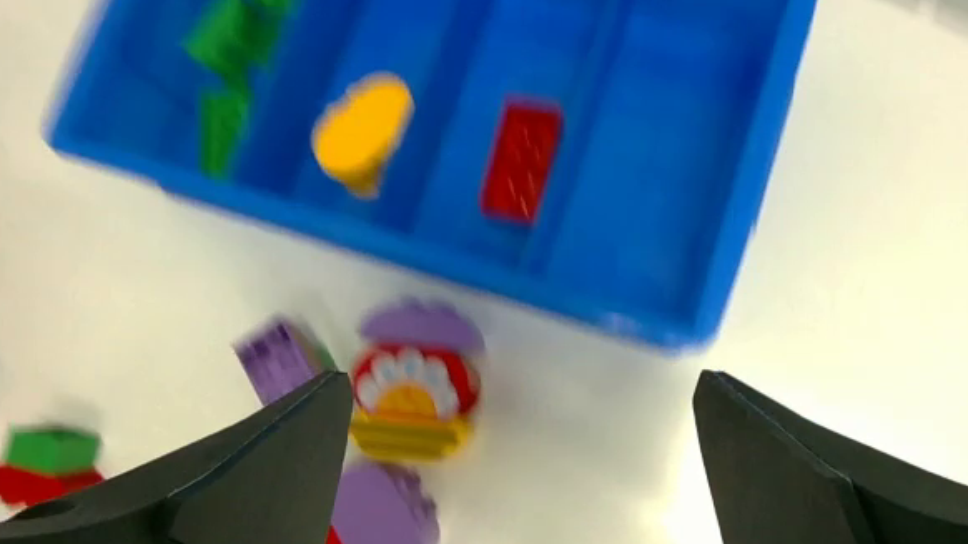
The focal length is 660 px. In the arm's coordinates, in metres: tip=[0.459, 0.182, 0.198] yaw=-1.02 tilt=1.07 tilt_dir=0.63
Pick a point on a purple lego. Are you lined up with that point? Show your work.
Purple lego: at (385, 523)
Spot straight below the gripper: (579, 416)
Gap right in the image: about -0.096 m
Gap up in the image: about -0.053 m
Image right, in the arm's axes = (cos(yaw), sin(yaw)) = (cos(-1.02), sin(-1.02)) = (0.523, -0.852)
Image up, in the arm's axes = (-sin(yaw), cos(yaw)) = (0.852, 0.523)
Move = gap right * image right + gap up * image up = -0.096 * (0.523, -0.852) + (-0.053) * (0.852, 0.523) = (-0.095, 0.054) m
New position = tip + move = (0.459, 0.182) + (-0.095, 0.054) = (0.364, 0.236) m
Length of the move = sqrt((-0.095)^2 + 0.054^2) = 0.109 m
Lined up (within 0.02 m)? 0.109 >= 0.02, so no
